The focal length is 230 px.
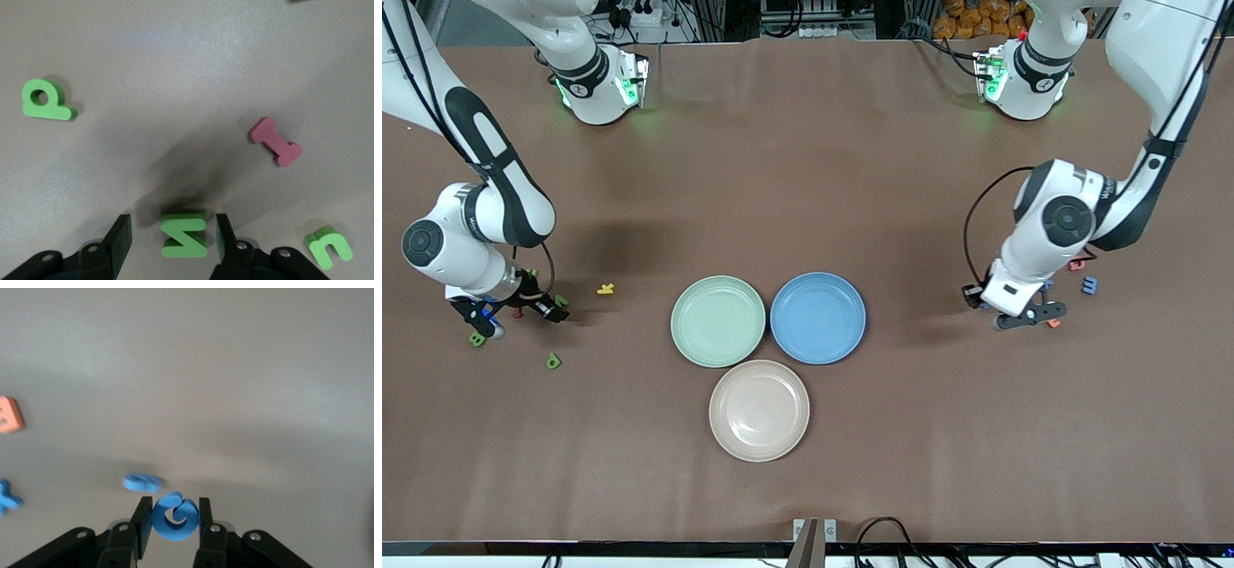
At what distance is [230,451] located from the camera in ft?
0.733

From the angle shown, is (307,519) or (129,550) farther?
(307,519)

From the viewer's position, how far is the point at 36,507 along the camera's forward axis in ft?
0.757

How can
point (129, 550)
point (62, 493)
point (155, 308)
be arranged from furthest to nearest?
point (62, 493) > point (155, 308) > point (129, 550)

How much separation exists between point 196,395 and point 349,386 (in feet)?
0.482

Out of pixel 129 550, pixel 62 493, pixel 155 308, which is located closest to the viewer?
pixel 129 550

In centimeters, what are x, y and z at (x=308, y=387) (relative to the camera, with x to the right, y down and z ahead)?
(11.6, -3.9, 21.6)

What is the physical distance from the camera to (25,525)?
0.766 feet

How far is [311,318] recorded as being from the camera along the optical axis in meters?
0.208

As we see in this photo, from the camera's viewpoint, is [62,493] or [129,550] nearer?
[129,550]

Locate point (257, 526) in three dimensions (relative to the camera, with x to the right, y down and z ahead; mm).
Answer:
(73, 103, 233)

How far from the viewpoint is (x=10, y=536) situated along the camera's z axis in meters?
0.235

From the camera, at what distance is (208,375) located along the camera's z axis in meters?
0.214

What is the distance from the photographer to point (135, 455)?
0.734ft

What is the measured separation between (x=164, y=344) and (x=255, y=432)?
0.119 meters

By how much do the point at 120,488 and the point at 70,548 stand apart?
0.130 metres

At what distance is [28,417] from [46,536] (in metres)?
0.124

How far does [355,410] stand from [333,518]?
11.2 centimetres

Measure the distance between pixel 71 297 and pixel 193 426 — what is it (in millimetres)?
161

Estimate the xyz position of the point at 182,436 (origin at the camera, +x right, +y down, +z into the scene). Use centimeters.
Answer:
(-0.5, 0.8, 22.1)

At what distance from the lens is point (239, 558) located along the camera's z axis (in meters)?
0.105

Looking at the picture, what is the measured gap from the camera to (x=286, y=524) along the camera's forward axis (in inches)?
9.18
